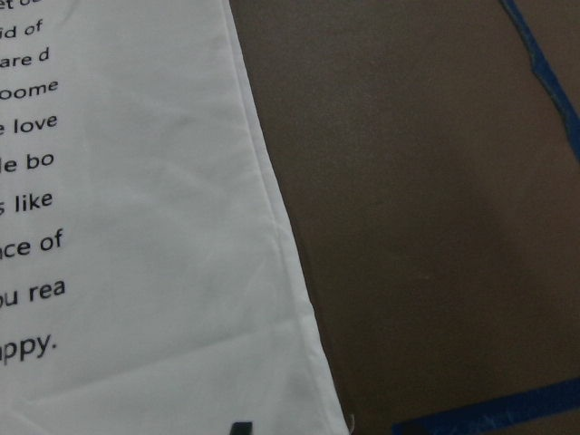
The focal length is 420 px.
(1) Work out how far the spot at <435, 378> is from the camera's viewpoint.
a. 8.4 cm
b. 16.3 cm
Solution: b. 16.3 cm
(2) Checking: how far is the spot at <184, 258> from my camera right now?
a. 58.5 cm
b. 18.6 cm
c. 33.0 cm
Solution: b. 18.6 cm
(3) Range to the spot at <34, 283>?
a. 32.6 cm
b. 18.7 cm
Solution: b. 18.7 cm
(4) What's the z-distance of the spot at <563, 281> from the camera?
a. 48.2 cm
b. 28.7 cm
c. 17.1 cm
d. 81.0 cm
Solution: c. 17.1 cm
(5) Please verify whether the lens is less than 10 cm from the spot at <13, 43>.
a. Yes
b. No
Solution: b. No
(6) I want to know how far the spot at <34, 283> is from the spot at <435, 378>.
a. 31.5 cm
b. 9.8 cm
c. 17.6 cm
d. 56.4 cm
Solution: c. 17.6 cm
